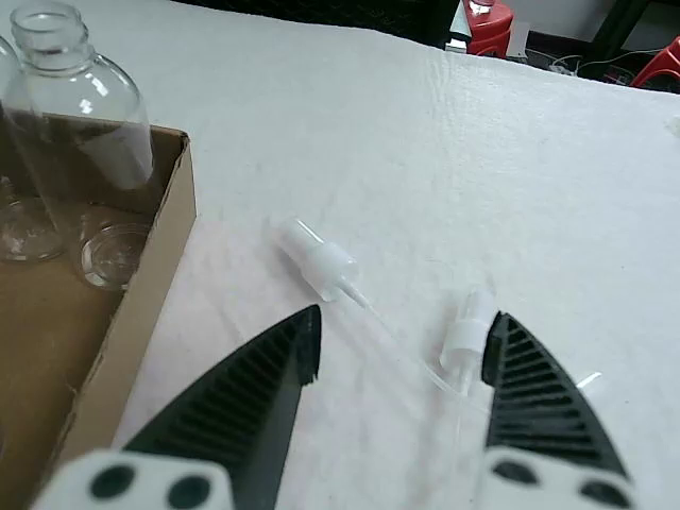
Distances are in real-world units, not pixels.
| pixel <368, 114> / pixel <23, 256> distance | 211 millimetres |
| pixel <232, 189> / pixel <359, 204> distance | 69 millimetres |
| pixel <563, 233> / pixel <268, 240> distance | 167 millimetres |
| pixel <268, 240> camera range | 242 millimetres |
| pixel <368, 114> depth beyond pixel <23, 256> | 108 millimetres |
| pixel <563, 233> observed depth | 276 millimetres |
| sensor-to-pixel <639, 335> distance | 239 millimetres |
